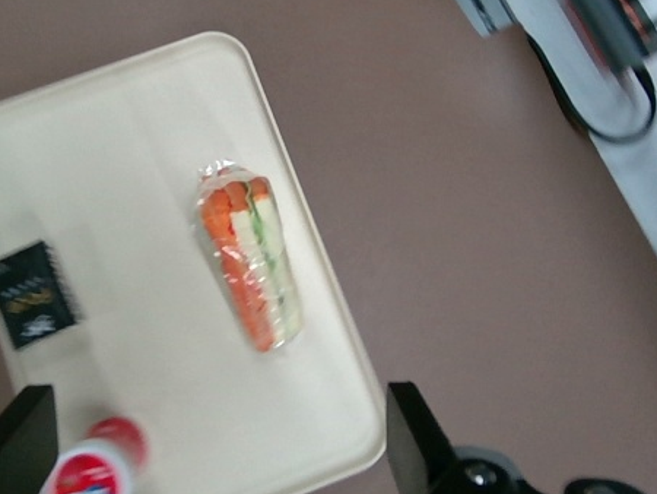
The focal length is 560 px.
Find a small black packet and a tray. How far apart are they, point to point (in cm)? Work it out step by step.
Small black packet: at (24, 282), depth ≈ 43.2 cm
Tray: at (85, 164), depth ≈ 47.4 cm
Difference in the image plane ≈ 9.9 cm
Depth difference = 47.4 - 43.2 = 4.2 cm
Straight-line distance = sqrt(difference in the image plane^2 + depth difference^2) = sqrt(9.9^2 + 4.2^2) = 10.8 cm
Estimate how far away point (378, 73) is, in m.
0.493
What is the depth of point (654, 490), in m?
0.451
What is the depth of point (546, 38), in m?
0.504
